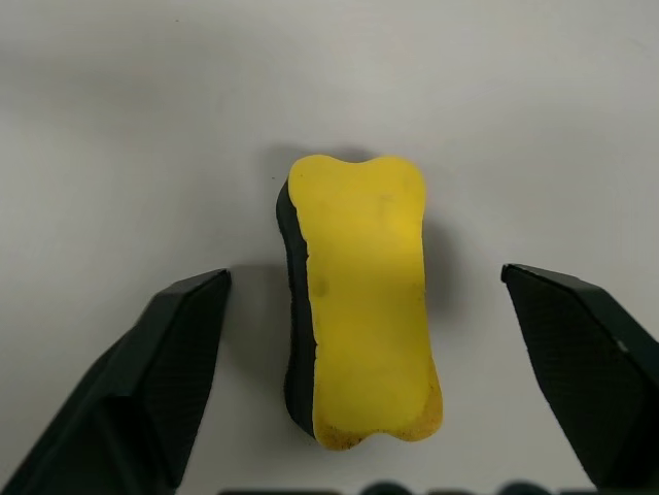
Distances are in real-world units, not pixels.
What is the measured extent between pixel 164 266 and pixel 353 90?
77 millimetres

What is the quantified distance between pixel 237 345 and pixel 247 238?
29 millimetres

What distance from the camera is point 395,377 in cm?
9.4

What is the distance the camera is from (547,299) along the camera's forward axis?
0.084 meters

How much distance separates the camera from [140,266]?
10.3 centimetres

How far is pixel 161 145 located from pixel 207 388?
0.066 meters

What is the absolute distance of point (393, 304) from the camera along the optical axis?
0.097 meters

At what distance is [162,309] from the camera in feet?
0.236

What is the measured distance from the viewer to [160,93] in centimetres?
11.1

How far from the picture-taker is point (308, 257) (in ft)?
0.311

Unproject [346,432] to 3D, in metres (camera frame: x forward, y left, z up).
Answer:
(0.090, -0.005, -0.041)

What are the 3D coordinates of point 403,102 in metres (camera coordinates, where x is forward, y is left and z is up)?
(0.130, -0.025, 0.046)

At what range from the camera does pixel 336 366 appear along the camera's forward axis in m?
0.092

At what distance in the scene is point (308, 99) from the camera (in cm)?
12.2

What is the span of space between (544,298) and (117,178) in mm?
107

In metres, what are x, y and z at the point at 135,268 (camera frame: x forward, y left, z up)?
(0.102, 0.048, -0.005)
